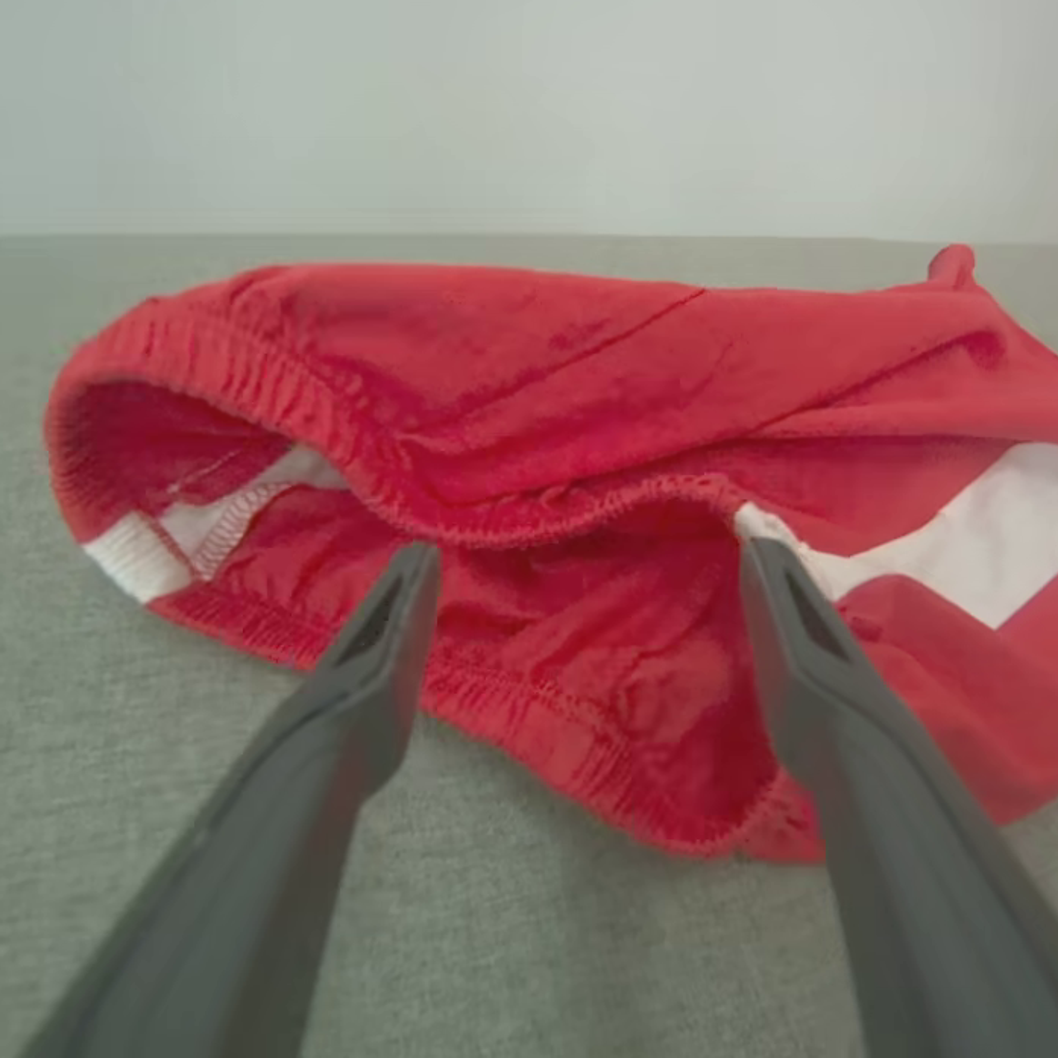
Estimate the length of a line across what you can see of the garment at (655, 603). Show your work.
Physical size ≈ 12.6 cm
Opposite edges: (646, 282), (662, 846)
Apparent size = √((662 - 646)² + (846 - 282)²) = 564 px
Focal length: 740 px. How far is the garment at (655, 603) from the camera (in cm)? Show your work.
Depth = focal length × physical size / apparent size = 740 × 12.6 / 564 = 16.5 cm
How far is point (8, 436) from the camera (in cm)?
20.5
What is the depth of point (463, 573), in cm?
16.7
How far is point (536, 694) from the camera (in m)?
0.150
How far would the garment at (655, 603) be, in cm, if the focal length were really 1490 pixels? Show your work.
Depth = focal length × physical size / apparent size = 1490 × 12.6 / 564 = 33.3 cm
